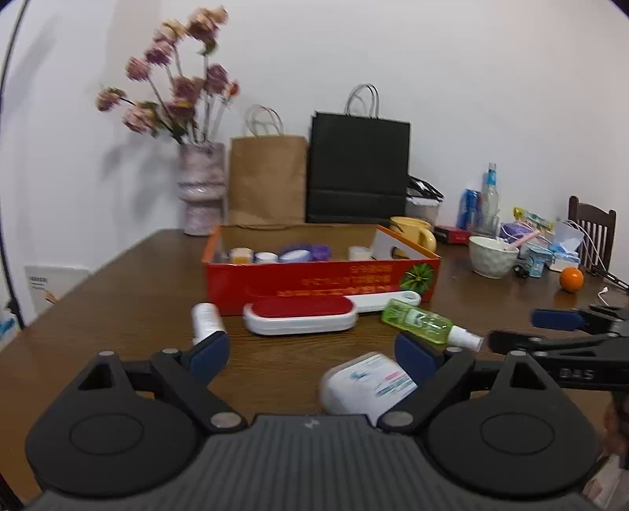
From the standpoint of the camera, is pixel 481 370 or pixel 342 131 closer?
pixel 481 370

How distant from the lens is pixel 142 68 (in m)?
0.493

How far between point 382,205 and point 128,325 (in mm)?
623

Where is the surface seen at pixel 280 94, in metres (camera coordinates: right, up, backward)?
(-0.091, 0.466, -0.717)

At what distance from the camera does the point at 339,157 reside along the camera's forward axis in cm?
68.7

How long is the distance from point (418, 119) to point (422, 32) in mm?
316

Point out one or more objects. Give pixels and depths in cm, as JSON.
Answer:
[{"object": "white tube", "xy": [205, 318], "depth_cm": 29.4}, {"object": "green spray bottle", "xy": [423, 321], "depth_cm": 31.8}, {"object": "red-and-white lint brush", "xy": [301, 318], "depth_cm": 31.6}, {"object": "white labelled packet", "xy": [366, 387], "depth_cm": 19.3}, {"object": "red cardboard box", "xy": [315, 281], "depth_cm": 36.3}]

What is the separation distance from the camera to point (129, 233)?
80.7 centimetres

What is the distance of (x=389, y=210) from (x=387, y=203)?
0.020 metres

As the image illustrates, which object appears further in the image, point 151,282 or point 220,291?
point 151,282

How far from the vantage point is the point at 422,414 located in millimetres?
61

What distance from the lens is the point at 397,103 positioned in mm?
745

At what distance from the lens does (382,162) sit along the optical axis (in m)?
0.693

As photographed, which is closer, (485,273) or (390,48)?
(485,273)

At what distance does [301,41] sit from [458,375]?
890 millimetres

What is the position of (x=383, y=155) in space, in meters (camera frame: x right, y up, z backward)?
(0.175, 0.269, -0.688)

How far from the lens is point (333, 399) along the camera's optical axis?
0.650 ft

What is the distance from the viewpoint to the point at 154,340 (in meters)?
0.289
